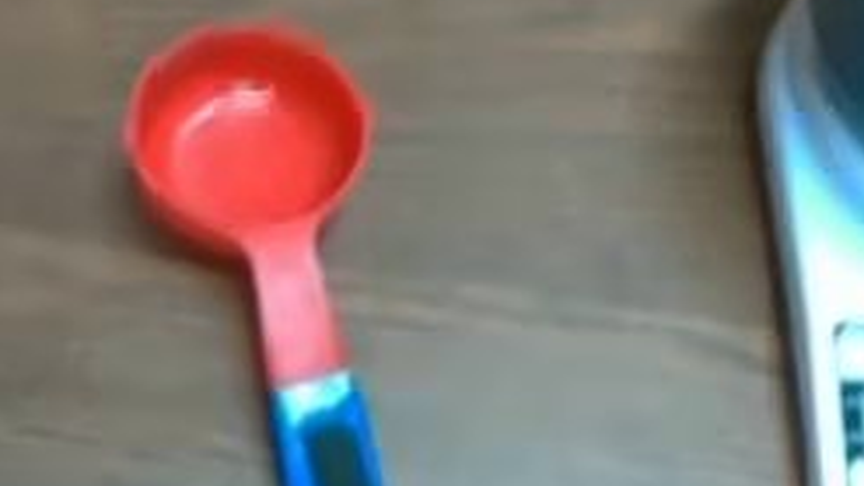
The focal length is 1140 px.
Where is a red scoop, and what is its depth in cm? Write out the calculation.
Pixel: (250, 110)
Edge pixels: (205, 243), (370, 131)
Apparent span = √((370 − 205)² + (243 − 131)²) = 199 px
Real span ≈ 5.5 cm
Depth = focal length × real span / apparent span = 1140 × 5.5 / 199 = 31.5 cm
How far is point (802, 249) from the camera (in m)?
0.347
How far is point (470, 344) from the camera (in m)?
0.324
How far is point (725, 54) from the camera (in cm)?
41.4
